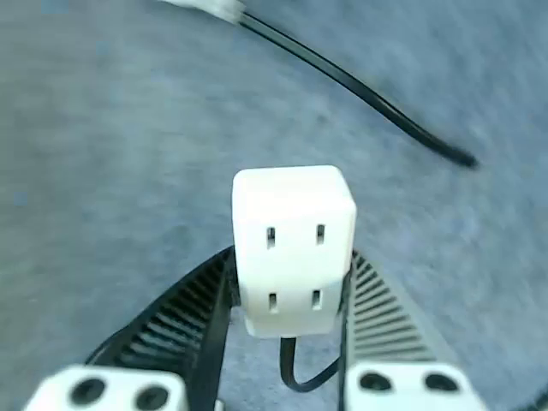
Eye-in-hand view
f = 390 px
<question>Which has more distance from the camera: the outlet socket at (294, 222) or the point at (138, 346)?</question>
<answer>Farther: the outlet socket at (294, 222)</answer>
